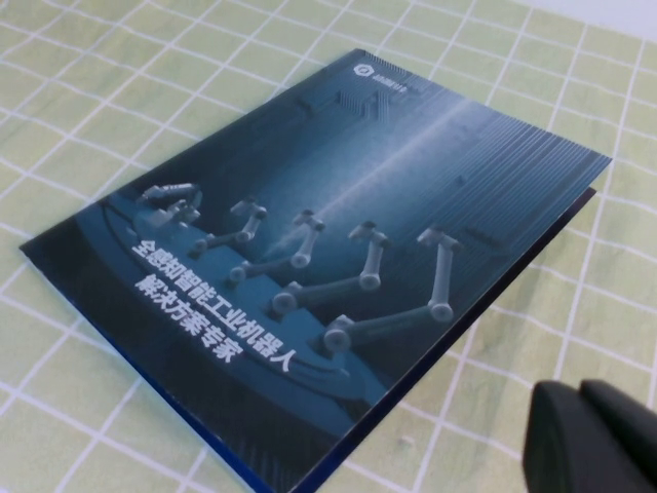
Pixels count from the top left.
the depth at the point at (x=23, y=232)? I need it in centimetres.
Around 36.6 cm

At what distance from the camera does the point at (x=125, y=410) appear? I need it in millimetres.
Around 305 mm

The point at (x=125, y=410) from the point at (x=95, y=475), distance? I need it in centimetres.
Around 3.2 cm

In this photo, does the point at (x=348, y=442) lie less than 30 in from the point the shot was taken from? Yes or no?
Yes

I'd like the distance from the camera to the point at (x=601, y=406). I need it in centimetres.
Around 10.3 cm

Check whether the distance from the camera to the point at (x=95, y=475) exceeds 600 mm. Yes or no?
No

